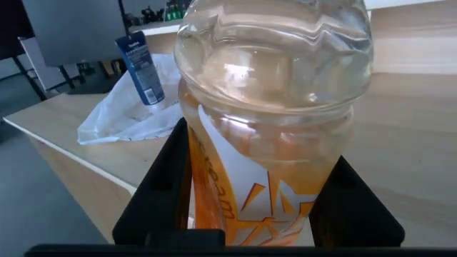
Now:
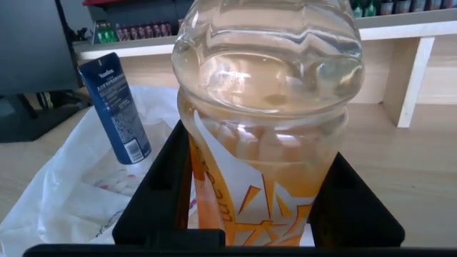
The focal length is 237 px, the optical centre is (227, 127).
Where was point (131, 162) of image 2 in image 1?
[149, 103]
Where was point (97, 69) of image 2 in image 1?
[128, 41]
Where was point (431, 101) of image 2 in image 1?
[401, 70]
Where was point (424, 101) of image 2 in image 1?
[394, 70]
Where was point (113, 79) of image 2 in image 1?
[138, 48]
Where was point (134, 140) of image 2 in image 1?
[150, 89]
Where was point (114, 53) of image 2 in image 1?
[141, 31]
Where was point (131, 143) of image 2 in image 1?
[148, 90]
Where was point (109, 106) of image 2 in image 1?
[134, 64]
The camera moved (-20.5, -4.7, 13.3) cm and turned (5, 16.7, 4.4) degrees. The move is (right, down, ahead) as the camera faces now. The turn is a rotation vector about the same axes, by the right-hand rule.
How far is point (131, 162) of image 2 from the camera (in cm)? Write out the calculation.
Match in image 1: (149, 103)
Lens distortion: small
Without the rotation = (149, 103) rotated by (-5, -16.7, -4.4) degrees = (61, 132)
Shift in x = 61 - 131 = -70 px
Pixels from centre = 61 - 227 = -166 px
Depth = (focal length * move right - pixels from centre * move ahead) / shift = (237 * (-20.5) - (-166) * 13.3) / (-70) = (-4858.5 - (-2207.8)) / (-70) = -2650.7 / (-70) = 37.9 cm
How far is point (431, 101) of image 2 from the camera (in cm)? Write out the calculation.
Match in image 1: (401, 70)
Lens distortion: small
Without the rotation = (401, 70) rotated by (-5, -16.7, -4.4) degrees = (306, 89)
Shift in x = 306 - 431 = -125 px
Pixels from centre = 306 - 227 = 79 px
Depth = (focal length * move right - pixels from centre * move ahead) / shift = (237 * (-20.5) - 79 * 13.3) / (-125) = (-4858.5 - 1050.7) / (-125) = -5909.2 / (-125) = 47.3 cm
